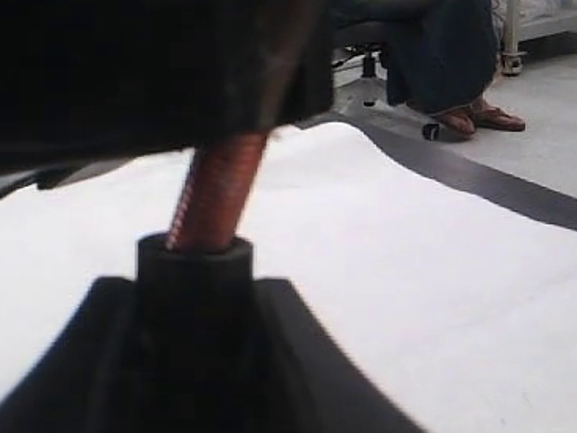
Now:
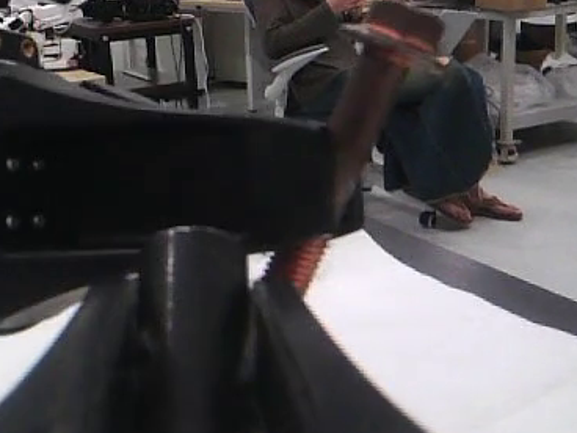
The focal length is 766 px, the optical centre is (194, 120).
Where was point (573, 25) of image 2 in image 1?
out of view
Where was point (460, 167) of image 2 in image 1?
[463, 78]
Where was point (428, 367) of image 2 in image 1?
[431, 265]
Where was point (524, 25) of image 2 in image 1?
out of view
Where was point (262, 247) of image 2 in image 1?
moved
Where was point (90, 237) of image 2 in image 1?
moved
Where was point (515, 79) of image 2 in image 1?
out of view
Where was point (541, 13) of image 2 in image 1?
out of view
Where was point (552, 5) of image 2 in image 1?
out of view
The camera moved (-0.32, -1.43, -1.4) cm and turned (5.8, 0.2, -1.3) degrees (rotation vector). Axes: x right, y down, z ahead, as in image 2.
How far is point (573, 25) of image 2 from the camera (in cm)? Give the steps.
Match in image 1: out of view, so can't triangulate
Depth by eye ~ 426.0 cm
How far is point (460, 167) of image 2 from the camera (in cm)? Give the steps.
Match in image 1: (463, 78)
Lens distortion: small
With the camera's turn undone = (463, 78) rotated by (-5.8, -0.2, 1.3) degrees = (460, 162)
Disparity in y = 162 - 167 = -5 px, too small to triangulate
Depth by eye ~ 272.5 cm
